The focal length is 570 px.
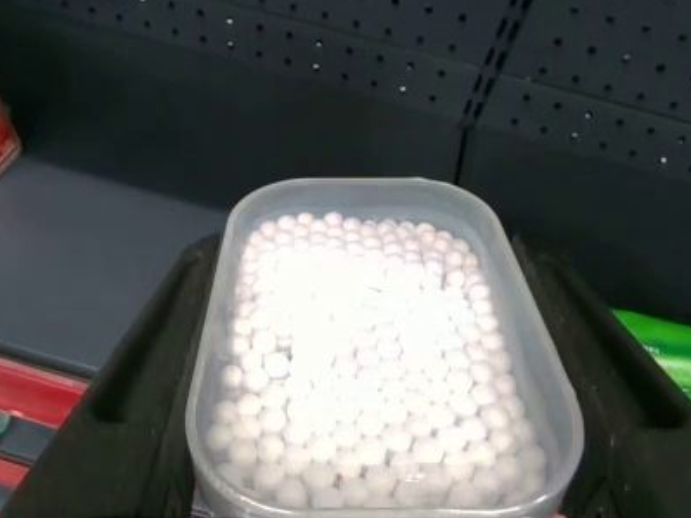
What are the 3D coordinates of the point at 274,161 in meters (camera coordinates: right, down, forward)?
(-0.054, -0.072, 0.427)

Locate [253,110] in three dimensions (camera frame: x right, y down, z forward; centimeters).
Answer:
(-7.5, -12.0, 45.9)

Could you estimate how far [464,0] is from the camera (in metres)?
0.423

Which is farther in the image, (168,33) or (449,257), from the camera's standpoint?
(168,33)

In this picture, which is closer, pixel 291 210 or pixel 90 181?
pixel 291 210

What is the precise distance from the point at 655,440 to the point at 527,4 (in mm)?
410

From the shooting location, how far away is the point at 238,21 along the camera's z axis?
465 millimetres

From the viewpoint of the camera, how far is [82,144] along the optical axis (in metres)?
0.408

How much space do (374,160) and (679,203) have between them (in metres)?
0.257

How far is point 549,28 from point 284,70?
0.213 m

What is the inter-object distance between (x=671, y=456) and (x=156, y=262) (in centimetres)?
32.9

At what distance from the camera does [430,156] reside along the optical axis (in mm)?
463

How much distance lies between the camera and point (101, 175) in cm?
39.4

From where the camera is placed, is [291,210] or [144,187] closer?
[291,210]

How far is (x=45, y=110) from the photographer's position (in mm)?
422

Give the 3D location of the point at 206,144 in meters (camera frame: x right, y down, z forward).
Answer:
(-0.105, -0.086, 0.427)

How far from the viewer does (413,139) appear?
1.547ft

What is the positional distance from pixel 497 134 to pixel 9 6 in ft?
1.446

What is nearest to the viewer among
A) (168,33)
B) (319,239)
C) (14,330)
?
(319,239)

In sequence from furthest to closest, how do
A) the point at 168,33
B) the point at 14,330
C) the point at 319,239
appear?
the point at 168,33
the point at 14,330
the point at 319,239

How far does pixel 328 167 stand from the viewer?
43.3cm

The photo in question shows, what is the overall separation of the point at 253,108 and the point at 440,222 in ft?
1.197

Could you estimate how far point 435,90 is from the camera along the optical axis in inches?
18.98
